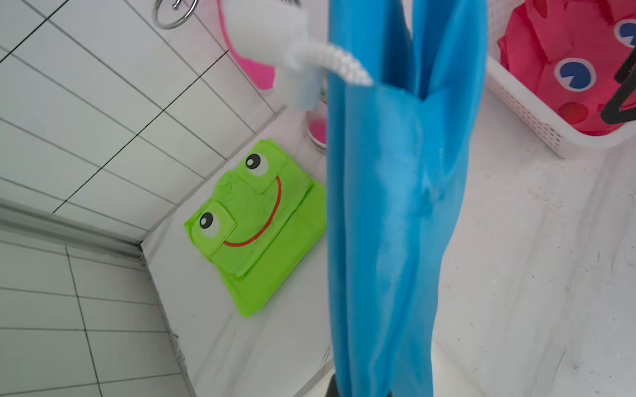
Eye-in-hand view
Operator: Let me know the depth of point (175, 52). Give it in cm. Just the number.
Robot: 47.9
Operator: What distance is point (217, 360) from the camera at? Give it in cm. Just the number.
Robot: 48.0
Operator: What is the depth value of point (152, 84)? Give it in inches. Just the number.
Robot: 19.3
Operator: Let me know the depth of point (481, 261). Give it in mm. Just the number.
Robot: 381
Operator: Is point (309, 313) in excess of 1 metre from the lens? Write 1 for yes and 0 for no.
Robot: 0
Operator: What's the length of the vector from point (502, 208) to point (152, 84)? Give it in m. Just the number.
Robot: 0.537
